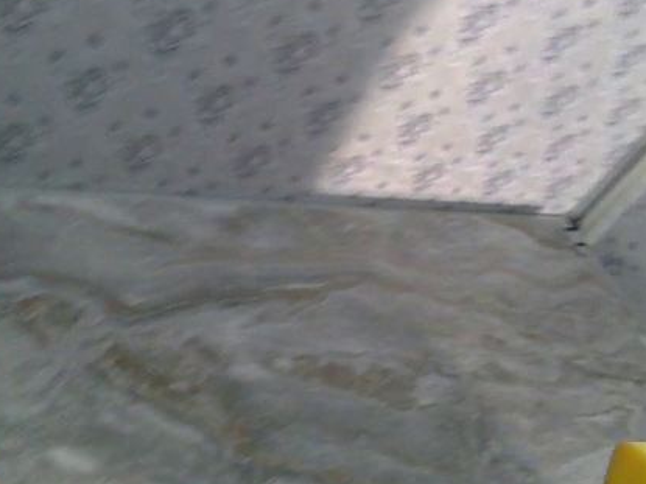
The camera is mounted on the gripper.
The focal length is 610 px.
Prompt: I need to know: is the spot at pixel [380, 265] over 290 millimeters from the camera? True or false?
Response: True.

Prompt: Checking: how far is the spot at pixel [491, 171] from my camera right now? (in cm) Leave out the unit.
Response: 79.1

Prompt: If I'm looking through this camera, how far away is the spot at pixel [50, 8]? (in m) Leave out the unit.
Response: 0.450

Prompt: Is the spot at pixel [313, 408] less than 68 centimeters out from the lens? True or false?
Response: True.

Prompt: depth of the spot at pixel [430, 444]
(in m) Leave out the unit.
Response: 0.522

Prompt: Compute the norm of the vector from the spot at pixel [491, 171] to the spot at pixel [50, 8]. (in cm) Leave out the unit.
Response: 54.7

